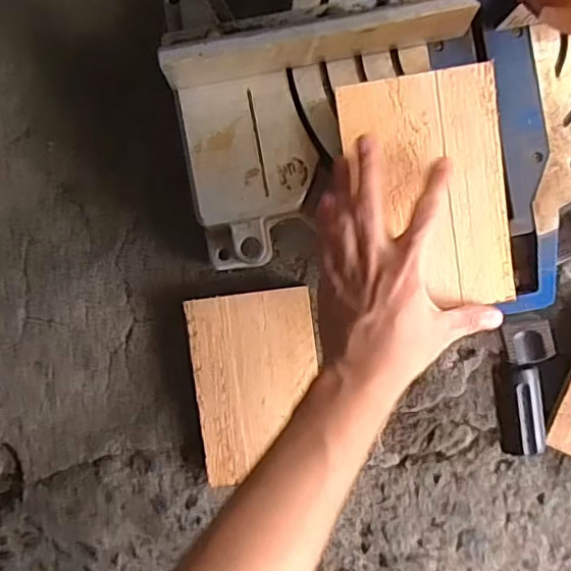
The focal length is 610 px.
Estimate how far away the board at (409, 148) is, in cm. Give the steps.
Edges: (418, 72), (442, 307)
Real size ≈ 17.4 cm
Size in pixels = √((442 - 418)² + (307 - 72)²) = 236 px
Distance from the camera = focal length · real size / size in pixels = 610 · 17.4 / 236 = 45.0 cm
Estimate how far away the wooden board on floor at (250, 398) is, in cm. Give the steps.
Edges: (214, 296), (239, 482)
Real size ≈ 17.3 cm
Size in pixels = √((239 - 214)² + (482 - 296)²) = 188 px
Distance from the camera = focal length · real size / size in pixels = 610 · 17.3 / 188 = 56.1 cm
